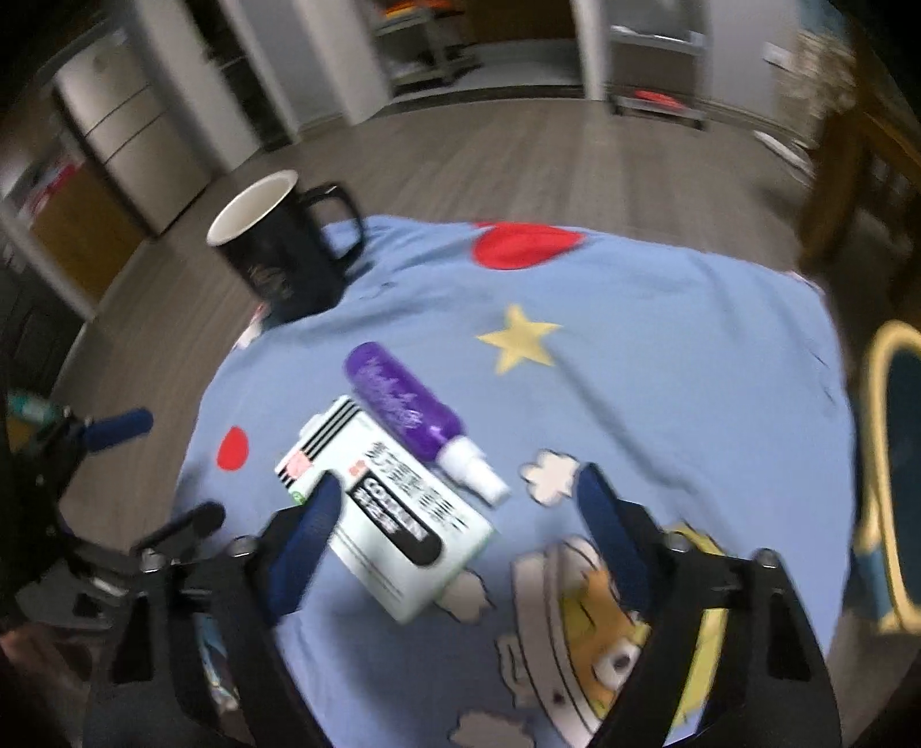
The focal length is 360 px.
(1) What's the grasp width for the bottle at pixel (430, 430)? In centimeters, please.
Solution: around 3 cm
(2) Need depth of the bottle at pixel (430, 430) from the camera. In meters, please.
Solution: around 0.19 m
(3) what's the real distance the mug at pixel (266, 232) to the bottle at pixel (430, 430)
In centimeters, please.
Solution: around 18 cm
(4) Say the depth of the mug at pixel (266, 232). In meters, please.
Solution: around 0.20 m
